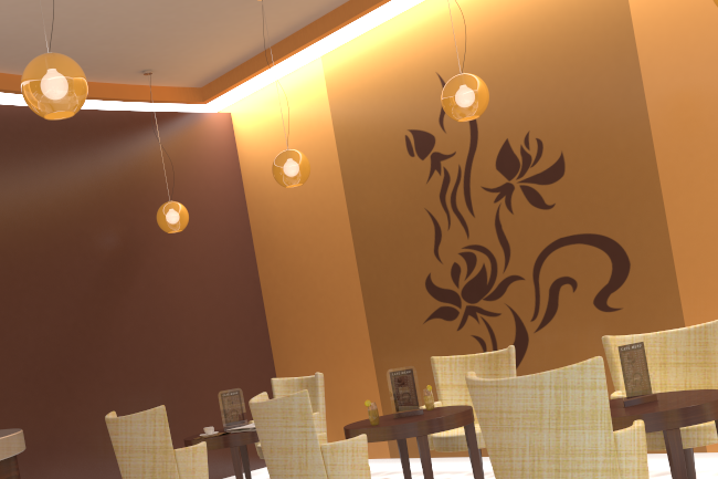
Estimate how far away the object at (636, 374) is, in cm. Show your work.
Edge pixels: (626, 344), (639, 404)
True size ≈ 31.9 cm
Size in the image = √((639 - 626)² + (404 - 344)²) = 61 px
Focal length ≈ 980 px
Depth = focal length · true size / size in the image = 980 · 31.9 / 61 = 512.5 cm
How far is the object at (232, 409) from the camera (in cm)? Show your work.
Edge pixels: (229, 389), (236, 428)
True size ≈ 32.7 cm
Size in the image = √((236 - 229)² + (428 - 389)²) = 40 px
Depth = focal length · true size / size in the image = 980 · 32.7 / 40 = 801.2 cm
